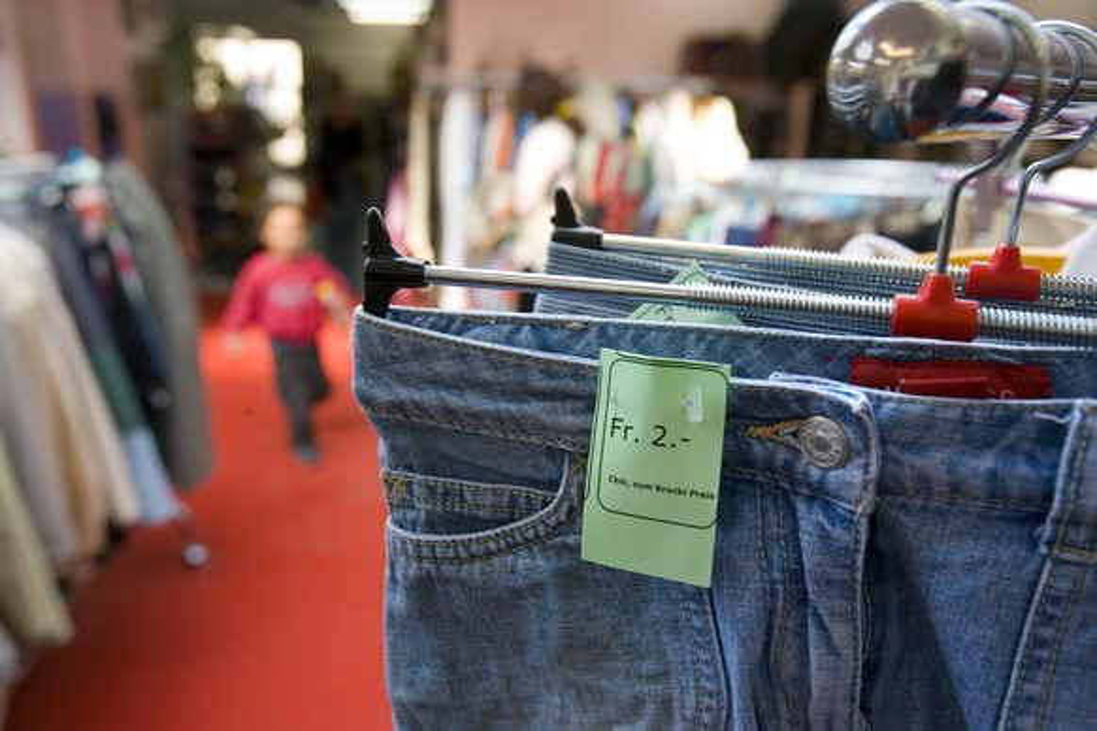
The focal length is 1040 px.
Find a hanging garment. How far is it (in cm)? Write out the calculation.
Pixel: (108, 360)
Edges: (40, 191), (168, 519)
Size in pixels = sqrt((168 - 40)**2 + (519 - 191)**2) = 352 px
Actual size ~ 105.9 cm
Depth = focal length * actual size / size in pixels = 1040 * 105.9 / 352 = 312.9 cm
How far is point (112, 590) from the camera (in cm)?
363.9
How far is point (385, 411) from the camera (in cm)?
134.1
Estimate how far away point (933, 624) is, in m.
1.259
